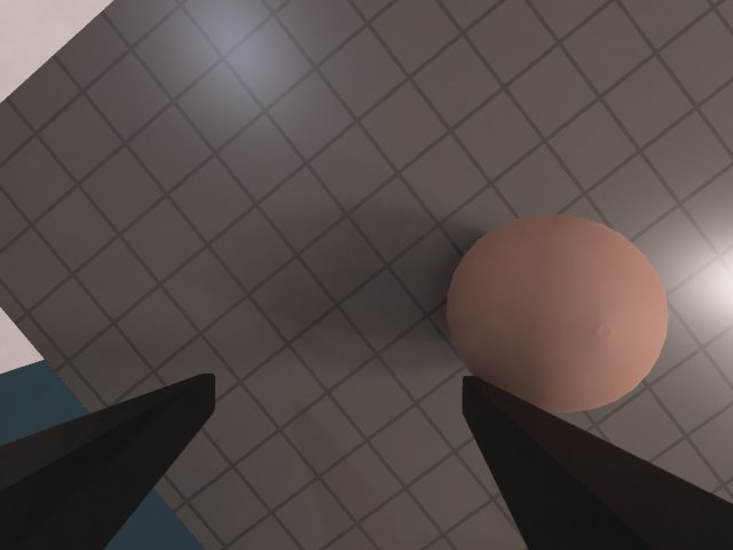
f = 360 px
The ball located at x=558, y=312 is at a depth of 10.2 centimetres.
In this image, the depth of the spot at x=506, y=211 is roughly 16.8 centimetres.
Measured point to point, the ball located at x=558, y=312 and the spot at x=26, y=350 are 136.3 centimetres apart.
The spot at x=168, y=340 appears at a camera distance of 17.7 centimetres.
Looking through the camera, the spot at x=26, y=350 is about 101.1 centimetres away.
